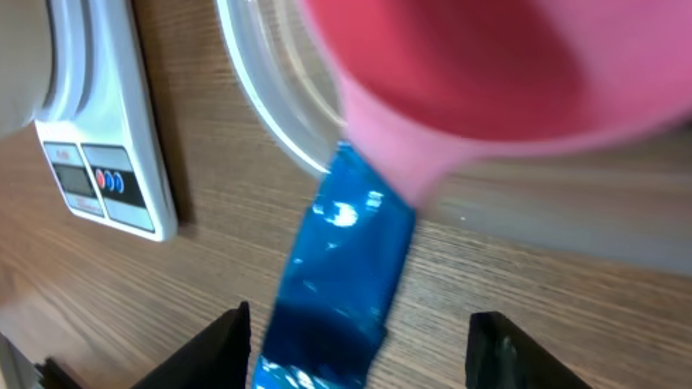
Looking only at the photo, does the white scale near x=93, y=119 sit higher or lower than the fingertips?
higher
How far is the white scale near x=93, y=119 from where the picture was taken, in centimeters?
26.9cm
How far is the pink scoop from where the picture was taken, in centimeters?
12.1cm
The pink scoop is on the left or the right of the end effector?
right
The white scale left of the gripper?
yes
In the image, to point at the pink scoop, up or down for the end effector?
up
